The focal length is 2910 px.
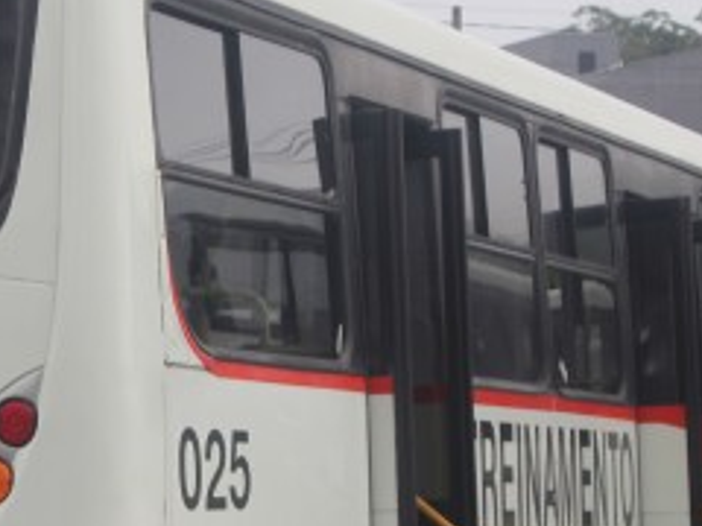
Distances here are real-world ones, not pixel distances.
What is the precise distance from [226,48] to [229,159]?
1.23ft

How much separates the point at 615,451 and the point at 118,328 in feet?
16.3

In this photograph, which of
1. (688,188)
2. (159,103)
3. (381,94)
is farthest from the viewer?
(688,188)

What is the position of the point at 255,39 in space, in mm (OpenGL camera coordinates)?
(-310, 728, -9500)

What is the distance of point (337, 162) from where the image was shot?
996 cm

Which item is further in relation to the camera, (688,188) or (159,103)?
(688,188)

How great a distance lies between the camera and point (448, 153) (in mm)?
10534

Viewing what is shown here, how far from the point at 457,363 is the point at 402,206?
0.65 metres

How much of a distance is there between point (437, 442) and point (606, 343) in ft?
8.43

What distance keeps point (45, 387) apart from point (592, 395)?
4777 millimetres

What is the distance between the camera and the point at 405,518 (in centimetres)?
1010

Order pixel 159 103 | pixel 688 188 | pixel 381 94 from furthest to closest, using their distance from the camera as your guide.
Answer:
pixel 688 188 → pixel 381 94 → pixel 159 103

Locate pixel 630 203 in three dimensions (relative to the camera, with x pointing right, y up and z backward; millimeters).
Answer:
(1270, 272, -13387)

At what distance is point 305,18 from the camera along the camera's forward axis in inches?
391

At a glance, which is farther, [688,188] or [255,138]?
[688,188]

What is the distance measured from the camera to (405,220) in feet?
33.7

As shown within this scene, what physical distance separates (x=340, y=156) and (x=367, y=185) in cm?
21

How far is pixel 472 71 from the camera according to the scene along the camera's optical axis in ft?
37.8

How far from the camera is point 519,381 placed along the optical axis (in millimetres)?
11535

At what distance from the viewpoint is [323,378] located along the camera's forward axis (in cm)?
962

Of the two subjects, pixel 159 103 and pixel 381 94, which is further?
pixel 381 94

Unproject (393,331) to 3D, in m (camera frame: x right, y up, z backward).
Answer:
(0.15, -0.24, -10.16)

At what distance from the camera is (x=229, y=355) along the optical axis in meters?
8.94
